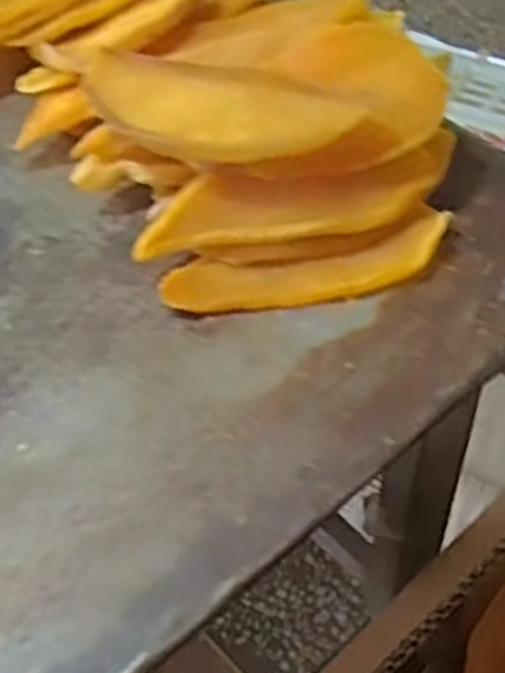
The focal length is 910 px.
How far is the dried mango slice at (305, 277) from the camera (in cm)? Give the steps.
Edge pixels: (162, 302), (440, 242)
Real span ≈ 12.4 cm
Span in pixels = √((440 − 162)² + (302 − 242)²) = 284 px
Depth = focal length × real span / span in pixels = 910 × 12.4 / 284 = 39.7 cm
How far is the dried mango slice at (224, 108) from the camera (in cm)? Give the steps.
Edge pixels: (82, 82), (366, 118)
Real span ≈ 12.4 cm
Span in pixels = √((366 − 82)² + (118 − 82)²) = 286 px
Depth = focal length × real span / span in pixels = 910 × 12.4 / 286 = 39.5 cm
